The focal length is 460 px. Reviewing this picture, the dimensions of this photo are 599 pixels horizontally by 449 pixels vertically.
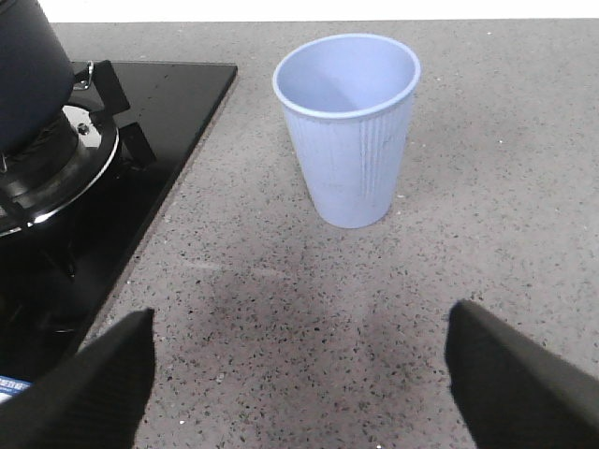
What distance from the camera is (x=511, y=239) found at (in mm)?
298

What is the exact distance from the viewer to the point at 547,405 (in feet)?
0.246

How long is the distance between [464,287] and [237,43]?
38.0cm

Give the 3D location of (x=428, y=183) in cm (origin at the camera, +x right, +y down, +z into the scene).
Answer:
(9.3, -2.3, 34.0)

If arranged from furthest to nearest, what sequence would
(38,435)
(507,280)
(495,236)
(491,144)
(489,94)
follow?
(489,94) > (491,144) > (495,236) > (507,280) > (38,435)

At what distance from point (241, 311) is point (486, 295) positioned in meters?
0.149

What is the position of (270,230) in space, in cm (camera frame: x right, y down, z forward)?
(-2.3, 1.1, 32.9)

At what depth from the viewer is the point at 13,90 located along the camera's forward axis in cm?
30.2

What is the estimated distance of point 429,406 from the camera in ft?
0.777

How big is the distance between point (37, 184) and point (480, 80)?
0.384 metres

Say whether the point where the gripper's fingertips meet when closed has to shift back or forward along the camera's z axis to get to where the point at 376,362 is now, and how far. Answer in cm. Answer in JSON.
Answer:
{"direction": "forward", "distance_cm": 13.8}

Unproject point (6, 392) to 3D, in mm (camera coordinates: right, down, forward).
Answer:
(-167, 100, 260)

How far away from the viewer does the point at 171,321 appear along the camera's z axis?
288 mm

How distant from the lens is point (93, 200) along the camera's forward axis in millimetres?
362

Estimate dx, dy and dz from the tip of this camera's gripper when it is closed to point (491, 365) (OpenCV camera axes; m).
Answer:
(0.038, -0.001, -0.023)

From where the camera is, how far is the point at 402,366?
0.827 feet

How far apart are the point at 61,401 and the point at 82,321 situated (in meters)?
0.238

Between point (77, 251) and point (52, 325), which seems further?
point (77, 251)

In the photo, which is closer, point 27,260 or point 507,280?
point 507,280

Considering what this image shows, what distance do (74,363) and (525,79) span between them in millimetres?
428

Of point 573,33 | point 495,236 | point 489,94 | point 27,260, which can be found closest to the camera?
point 495,236

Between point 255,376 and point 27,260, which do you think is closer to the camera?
point 255,376

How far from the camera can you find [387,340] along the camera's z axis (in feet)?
0.862

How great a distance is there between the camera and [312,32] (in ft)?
1.692

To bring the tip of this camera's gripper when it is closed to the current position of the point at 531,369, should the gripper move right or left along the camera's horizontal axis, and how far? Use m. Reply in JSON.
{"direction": "right", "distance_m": 0.040}

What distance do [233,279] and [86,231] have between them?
0.123m

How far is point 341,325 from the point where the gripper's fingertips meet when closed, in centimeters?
16.1
